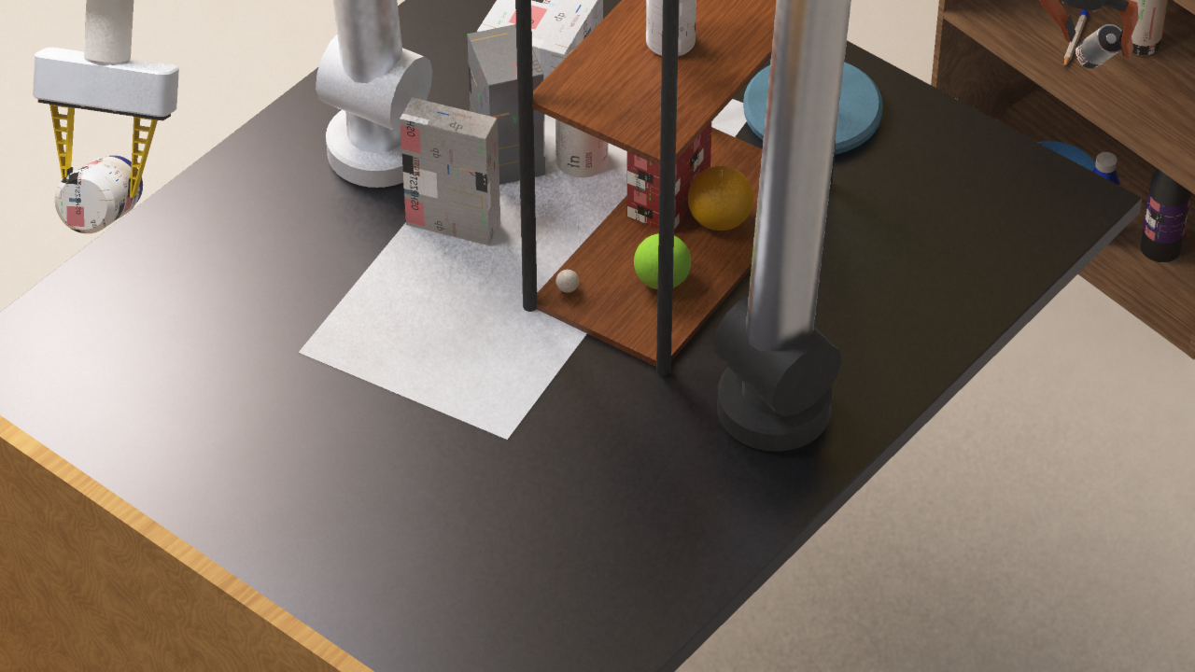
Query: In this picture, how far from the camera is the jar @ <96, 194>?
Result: 342 cm
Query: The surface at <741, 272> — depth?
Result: 389 cm
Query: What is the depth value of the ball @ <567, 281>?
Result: 385 cm
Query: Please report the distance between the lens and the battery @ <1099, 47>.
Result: 368 cm
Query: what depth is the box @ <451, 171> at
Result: 386 cm
